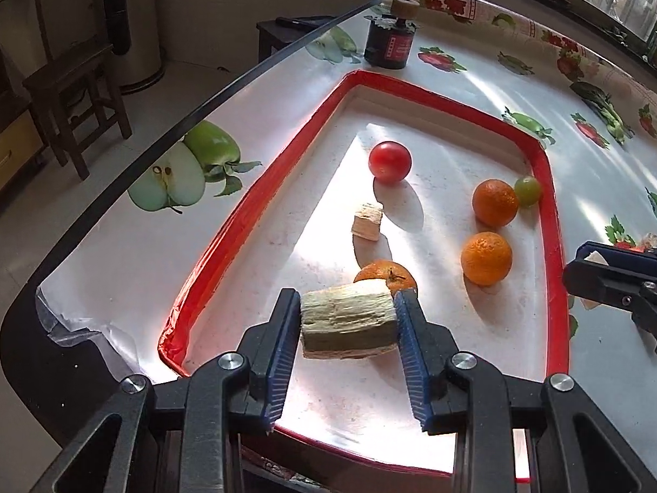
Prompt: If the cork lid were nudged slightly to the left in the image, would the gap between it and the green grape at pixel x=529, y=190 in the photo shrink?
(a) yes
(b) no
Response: b

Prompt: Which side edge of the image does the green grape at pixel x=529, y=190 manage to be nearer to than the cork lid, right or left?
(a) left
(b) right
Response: b

